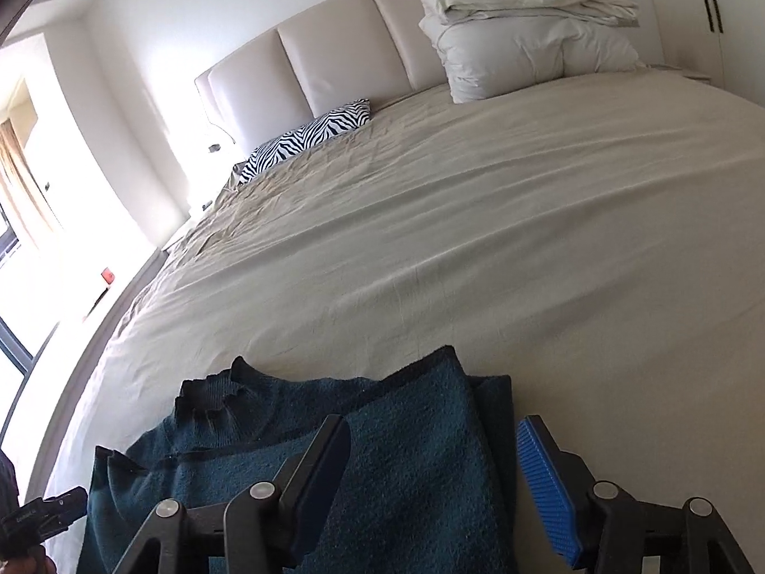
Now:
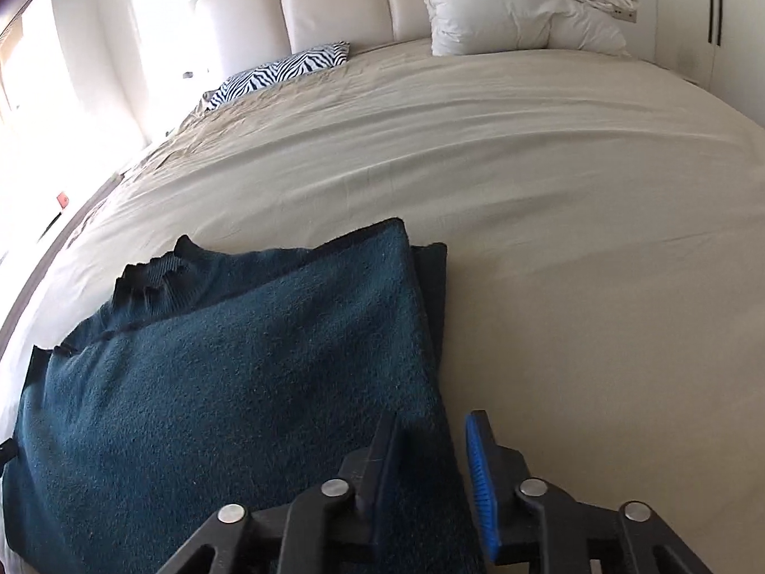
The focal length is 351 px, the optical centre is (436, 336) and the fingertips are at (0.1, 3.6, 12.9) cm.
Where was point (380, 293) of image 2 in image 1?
[446, 442]
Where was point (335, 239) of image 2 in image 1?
[389, 375]
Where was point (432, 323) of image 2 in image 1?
[501, 476]
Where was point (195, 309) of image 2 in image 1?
[260, 444]
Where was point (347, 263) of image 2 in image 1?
[405, 404]
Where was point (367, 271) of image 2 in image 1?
[427, 413]
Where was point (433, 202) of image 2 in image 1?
[490, 310]
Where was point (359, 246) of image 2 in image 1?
[414, 383]
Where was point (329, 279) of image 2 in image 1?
[390, 425]
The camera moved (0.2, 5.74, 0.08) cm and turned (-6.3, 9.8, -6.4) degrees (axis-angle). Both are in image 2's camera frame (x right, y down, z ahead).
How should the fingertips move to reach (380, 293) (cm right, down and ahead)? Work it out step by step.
Same point in image 1: (446, 442)
Lens distortion: small
Corrected for the turn = (446, 442) rotated by (6.3, -9.8, 6.4) degrees = (377, 399)
Disparity in y = 399 − 293 = 106 px
Pixels from centre = 399 − 336 = 63 px
Depth = (focal length × move down − pixels from centre × move ahead) ÷ disparity = (351 × 5.74 − 63 × 0.08) ÷ 106 = (2014.74 − 5.04) ÷ 106 = 2009.7 ÷ 106 = 19.0 cm
Right of the camera = (x − centre x) × depth ÷ focal length = (380 − 436) × 19.0 ÷ 351 = -3.0 cm
Down from the camera = (y − centre y) × depth ÷ focal length = (293 − 336) × 19.0 ÷ 351 = -2.3 cm
Offset = (right, down, depth) − fingertips = (-3.0, -2.3, 19.0) − (0.1, 3.6, 12.9) = (-3.1, -5.9, 6.1) cm
Is that point where the fingertips would close? no
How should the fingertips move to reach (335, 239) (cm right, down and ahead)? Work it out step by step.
Same point in image 1: (389, 375)
Lens distortion: small
Corrected for the turn = (389, 375) rotated by (6.3, -9.8, 6.4) degrees = (324, 328)
Disparity in y = 328 − 239 = 89 px
Pixels from centre = 328 − 336 = -8 px
Depth = (focal length × move down − pixels from centre × move ahead) ÷ disparity = (351 × 5.74 − (-8) × 0.08) ÷ 89 = (2014.74 − (-0.64)) ÷ 89 = 2015.38 ÷ 89 = 22.6 cm
Right of the camera ≈ -6.8 cm
Down from the camera ≈ -6.6 cm
Offset = (right, down, depth) − fingertips = (-6.8, -6.6, 22.6) − (0.1, 3.6, 12.9) = (-6.9, -10.2, 9.7) cm
Is that point where the fingertips would close? no
